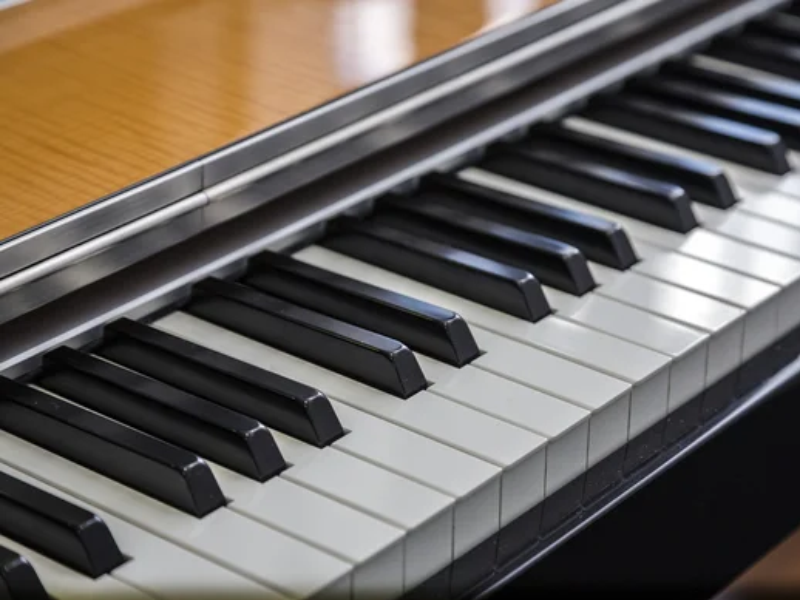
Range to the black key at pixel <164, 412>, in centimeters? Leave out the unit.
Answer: 82.4
